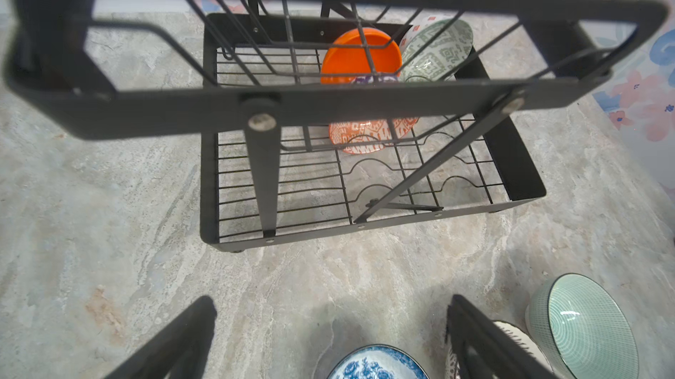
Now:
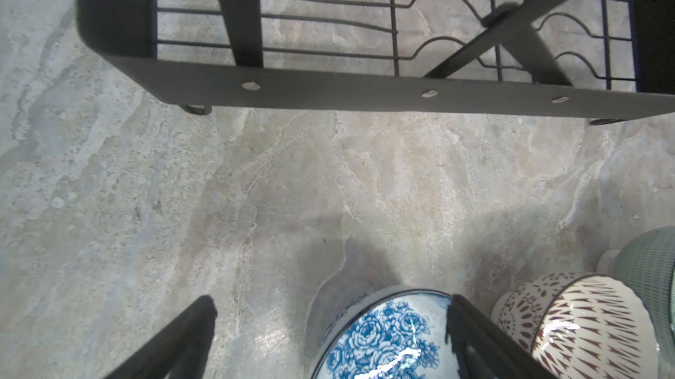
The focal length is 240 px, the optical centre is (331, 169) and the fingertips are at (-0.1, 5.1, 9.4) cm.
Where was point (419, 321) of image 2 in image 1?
[388, 376]
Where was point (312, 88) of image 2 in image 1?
[302, 235]
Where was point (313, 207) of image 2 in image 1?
[309, 301]
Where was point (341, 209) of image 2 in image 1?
[327, 300]
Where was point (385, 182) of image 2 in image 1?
[353, 276]
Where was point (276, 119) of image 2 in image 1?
[281, 247]
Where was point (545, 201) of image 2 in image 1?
[470, 272]
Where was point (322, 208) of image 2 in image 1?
[314, 301]
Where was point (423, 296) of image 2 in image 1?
[383, 353]
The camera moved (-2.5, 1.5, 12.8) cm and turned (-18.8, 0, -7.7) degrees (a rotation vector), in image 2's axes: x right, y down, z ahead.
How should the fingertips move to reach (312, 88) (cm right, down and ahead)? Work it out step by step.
Same point in image 1: (302, 235)
Lens distortion: small, but non-square pixels can throw off triangulation
Depth by eye ≈ 12.0 cm
Right of the camera ≈ -0.9 cm
Down from the camera ≈ -3.8 cm
Offset = (right, down, depth) − fingertips = (-0.9, -3.8, 12.0) − (-0.1, 5.1, 9.4) = (-0.8, -8.9, 2.6) cm
Between the fingers? no
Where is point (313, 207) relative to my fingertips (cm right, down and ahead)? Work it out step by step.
Same point in image 1: (309, 301)
Lens distortion: small
Corrected for the turn = (309, 301) rotated by (18.8, 0, 7.7) degrees = (301, 208)
Parallax in x = 301 − 313 = -12 px
Pixels from centre = 301 − 331 = -30 px
Depth = (focal length × move right − pixels from centre × move ahead) / parallax = (240 × (-2.5) − (-30) × 12.8) / (-12) = (-600 − (-384)) / (-12) = -216 / (-12) = 18.0 cm
Right of the camera ≈ -1.3 cm
Down from the camera ≈ 2.6 cm
Offset = (right, down, depth) − fingertips = (-1.3, 2.6, 18.0) − (-0.1, 5.1, 9.4) = (-1.2, -2.5, 8.6) cm
Between the fingers? no
